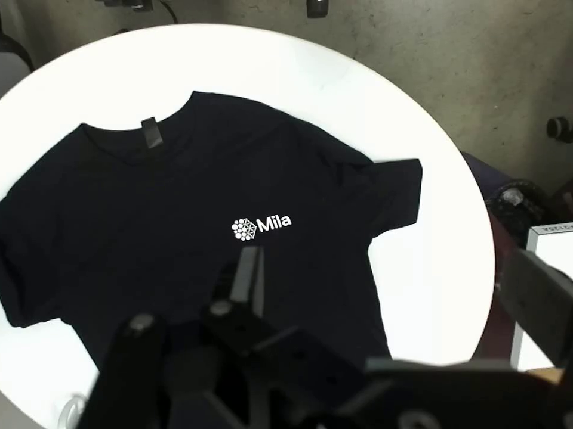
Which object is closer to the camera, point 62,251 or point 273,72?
point 273,72

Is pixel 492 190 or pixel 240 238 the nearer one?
pixel 240 238

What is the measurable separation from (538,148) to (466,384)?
1498 mm

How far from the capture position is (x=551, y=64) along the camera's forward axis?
1.264 metres

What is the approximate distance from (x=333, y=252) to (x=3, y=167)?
1.648ft

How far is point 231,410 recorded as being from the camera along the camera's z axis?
0.112 meters

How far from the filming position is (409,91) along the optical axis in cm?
129.4

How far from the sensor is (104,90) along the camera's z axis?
1.962 feet

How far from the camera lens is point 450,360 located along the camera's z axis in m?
0.797

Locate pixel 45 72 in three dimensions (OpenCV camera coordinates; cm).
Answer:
(-31.8, -18.9, 59.0)

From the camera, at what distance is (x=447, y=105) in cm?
131.1

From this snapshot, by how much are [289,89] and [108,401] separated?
1.797 feet

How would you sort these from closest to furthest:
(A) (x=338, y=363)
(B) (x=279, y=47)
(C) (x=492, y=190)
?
(A) (x=338, y=363), (B) (x=279, y=47), (C) (x=492, y=190)

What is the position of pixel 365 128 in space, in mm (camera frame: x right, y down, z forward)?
(111, -120, 611)

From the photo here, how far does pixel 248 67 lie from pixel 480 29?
937 millimetres

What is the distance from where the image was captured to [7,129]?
2.032 ft

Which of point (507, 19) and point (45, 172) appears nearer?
point (45, 172)

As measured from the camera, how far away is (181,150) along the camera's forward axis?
636 mm

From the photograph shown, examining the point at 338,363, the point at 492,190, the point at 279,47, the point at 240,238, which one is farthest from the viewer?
the point at 492,190

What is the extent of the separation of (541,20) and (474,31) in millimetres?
187

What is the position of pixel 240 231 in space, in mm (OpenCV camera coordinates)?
(-72, 27, 683)

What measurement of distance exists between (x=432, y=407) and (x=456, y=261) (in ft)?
2.213

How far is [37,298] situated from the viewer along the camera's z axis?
2.411 ft
